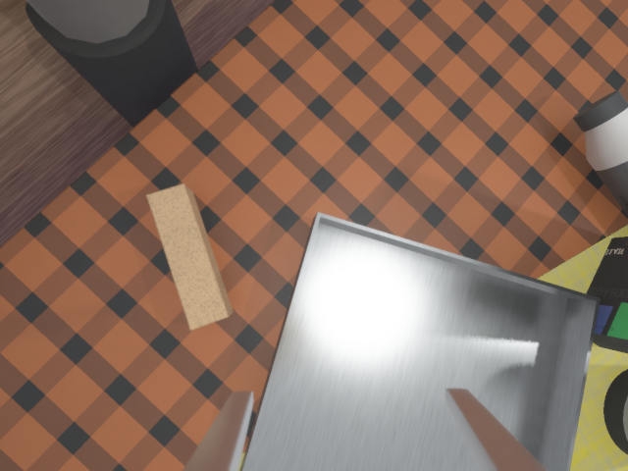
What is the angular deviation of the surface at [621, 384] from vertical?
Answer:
0°.
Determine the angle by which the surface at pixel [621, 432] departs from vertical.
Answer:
1°.
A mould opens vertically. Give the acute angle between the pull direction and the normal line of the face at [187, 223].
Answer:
0°.
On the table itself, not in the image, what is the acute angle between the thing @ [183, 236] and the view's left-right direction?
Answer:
70°.
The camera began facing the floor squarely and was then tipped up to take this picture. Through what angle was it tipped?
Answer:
8°.
